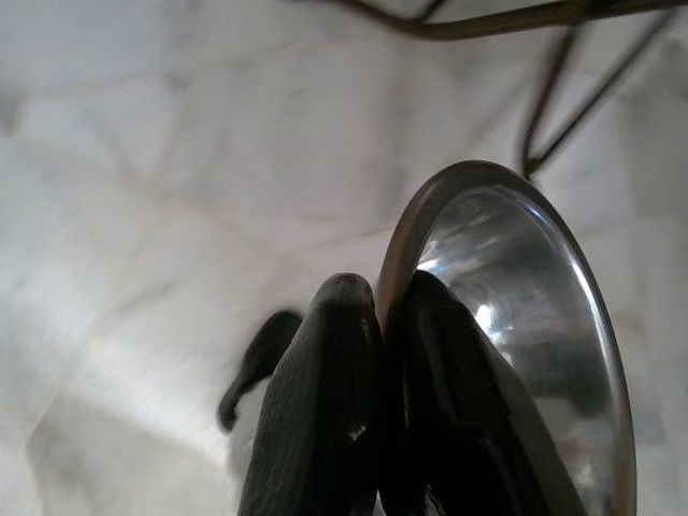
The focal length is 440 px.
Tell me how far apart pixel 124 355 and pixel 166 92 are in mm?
392

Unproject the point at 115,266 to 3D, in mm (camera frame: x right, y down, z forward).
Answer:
(-328, 12, 612)

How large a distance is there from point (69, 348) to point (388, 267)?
65.2cm

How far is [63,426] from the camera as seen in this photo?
59.4 cm

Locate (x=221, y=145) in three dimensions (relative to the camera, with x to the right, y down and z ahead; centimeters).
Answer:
(-19.1, -16.9, 65.8)

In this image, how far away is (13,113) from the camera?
62.1 cm

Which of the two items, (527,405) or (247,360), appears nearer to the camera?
(527,405)

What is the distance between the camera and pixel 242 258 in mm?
644

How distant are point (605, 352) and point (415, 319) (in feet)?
0.412

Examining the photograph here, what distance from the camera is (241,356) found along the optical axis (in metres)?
0.635

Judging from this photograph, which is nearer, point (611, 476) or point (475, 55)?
point (611, 476)

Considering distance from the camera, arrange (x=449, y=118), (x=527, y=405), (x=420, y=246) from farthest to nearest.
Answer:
(x=449, y=118) > (x=420, y=246) > (x=527, y=405)

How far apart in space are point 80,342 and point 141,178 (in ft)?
0.799

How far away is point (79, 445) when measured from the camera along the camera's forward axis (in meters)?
0.597

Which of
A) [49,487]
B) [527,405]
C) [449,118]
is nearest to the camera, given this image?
[527,405]

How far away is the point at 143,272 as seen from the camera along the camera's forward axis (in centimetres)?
61.8

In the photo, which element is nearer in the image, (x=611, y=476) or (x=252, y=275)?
(x=611, y=476)

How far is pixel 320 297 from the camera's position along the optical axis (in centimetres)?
8.3

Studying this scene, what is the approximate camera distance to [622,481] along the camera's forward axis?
6.07 inches

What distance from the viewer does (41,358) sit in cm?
59.0

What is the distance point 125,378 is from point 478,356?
2.143 ft

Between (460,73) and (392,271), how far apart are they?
31.37 inches

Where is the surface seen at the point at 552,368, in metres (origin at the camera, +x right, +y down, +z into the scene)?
(0.079, 0.043, 0.168)
